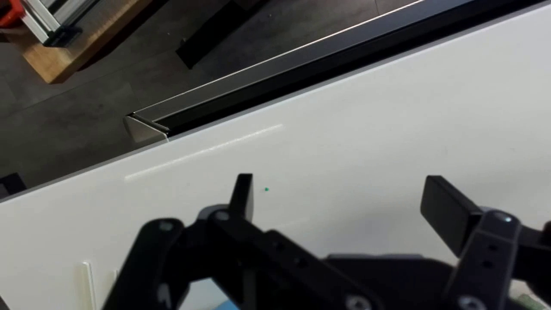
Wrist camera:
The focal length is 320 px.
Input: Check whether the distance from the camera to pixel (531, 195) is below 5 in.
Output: nope
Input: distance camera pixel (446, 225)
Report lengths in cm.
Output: 13.8
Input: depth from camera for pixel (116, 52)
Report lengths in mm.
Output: 1190
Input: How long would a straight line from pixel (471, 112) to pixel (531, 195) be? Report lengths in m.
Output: 0.107
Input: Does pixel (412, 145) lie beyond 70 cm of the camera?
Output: nope
